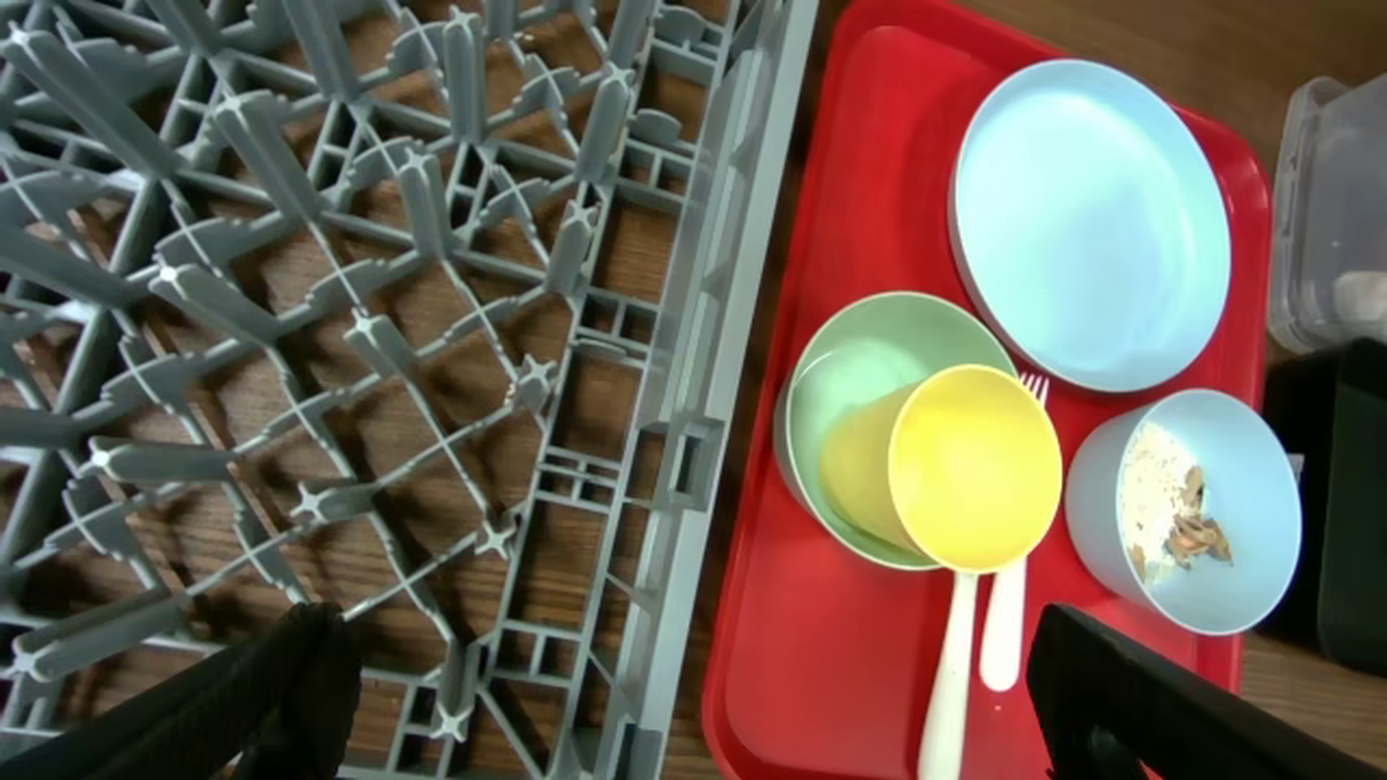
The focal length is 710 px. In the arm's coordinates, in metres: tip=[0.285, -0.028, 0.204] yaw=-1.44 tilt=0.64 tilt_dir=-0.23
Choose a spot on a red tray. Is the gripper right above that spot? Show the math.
Red tray: pixel (831, 620)
Going straight down, the gripper lands at: (559, 537)
Offset right in the picture ≈ 0.129 m
Offset up in the picture ≈ -0.040 m
Picture right, in the arm's axes = (cos(yaw), sin(yaw)) = (cos(-1.44), sin(-1.44)) = (0.130, -0.991)
Picture up, in the arm's axes = (-sin(yaw), cos(yaw)) = (0.991, 0.130)
Move = offset right × picture right + offset up × picture up = 0.129 × (0.130, -0.991) + (-0.040) × (0.991, 0.130) = (-0.023, -0.133) m
New position = tip + move = (0.285, -0.028) + (-0.023, -0.133) = (0.262, -0.161) m
Length of the move = √((-0.023)² + (-0.133)²) = 0.135 m
Lined up (within 0.02 m)? 0.135 ≥ 0.02, so no
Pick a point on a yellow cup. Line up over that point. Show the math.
Yellow cup: pixel (941, 464)
Going straight down, the gripper lands at: (559, 537)
Offset right in the picture ≈ 0.168 m
Offset up in the picture ≈ 0.033 m
Picture right, in the arm's axes = (cos(yaw), sin(yaw)) = (cos(-1.44), sin(-1.44)) = (0.130, -0.991)
Picture up, in the arm's axes = (-sin(yaw), cos(yaw)) = (0.991, 0.130)
Move = offset right × picture right + offset up × picture up = 0.168 × (0.130, -0.991) + 0.033 × (0.991, 0.130) = (0.055, -0.162) m
New position = tip + move = (0.285, -0.028) + (0.055, -0.162) = (0.340, -0.190) m
Length of the move = √(0.055² + (-0.162)²) = 0.171 m
Lined up before moving (within 0.02 m)? 0.171 ≥ 0.02, so no
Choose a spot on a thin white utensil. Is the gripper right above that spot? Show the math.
Thin white utensil: pixel (1000, 659)
Going straight down, the gripper lands at: (559, 537)
Offset right in the picture ≈ 0.217 m
Offset up in the picture ≈ -0.061 m
Picture right, in the arm's axes = (cos(yaw), sin(yaw)) = (cos(-1.44), sin(-1.44)) = (0.130, -0.991)
Picture up, in the arm's axes = (-sin(yaw), cos(yaw)) = (0.991, 0.130)
Move = offset right × picture right + offset up × picture up = 0.217 × (0.130, -0.991) + (-0.061) × (0.991, 0.130) = (-0.032, -0.223) m
New position = tip + move = (0.285, -0.028) + (-0.032, -0.223) = (0.253, -0.251) m
Length of the move = √((-0.032)² + (-0.223)²) = 0.225 m
Lined up (within 0.02 m)? 0.225 ≥ 0.02, so no
